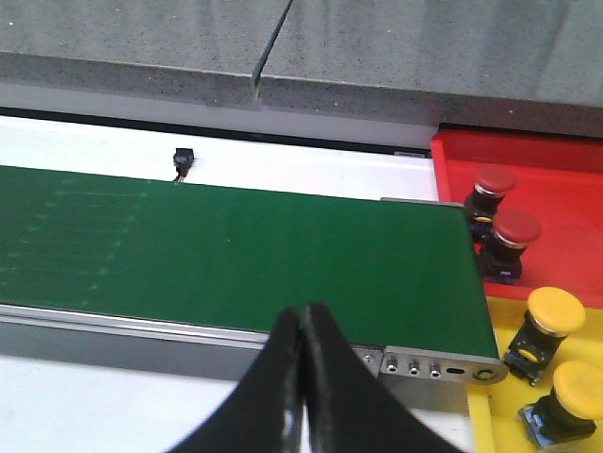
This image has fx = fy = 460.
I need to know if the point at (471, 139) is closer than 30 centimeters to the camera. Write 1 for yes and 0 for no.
0
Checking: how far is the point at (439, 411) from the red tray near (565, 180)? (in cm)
34.9 centimeters
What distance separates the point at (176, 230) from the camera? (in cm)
38.5 centimeters
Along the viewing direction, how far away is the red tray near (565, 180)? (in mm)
557 millimeters
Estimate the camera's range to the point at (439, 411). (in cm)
35.2 centimeters
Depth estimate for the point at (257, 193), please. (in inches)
16.6 inches
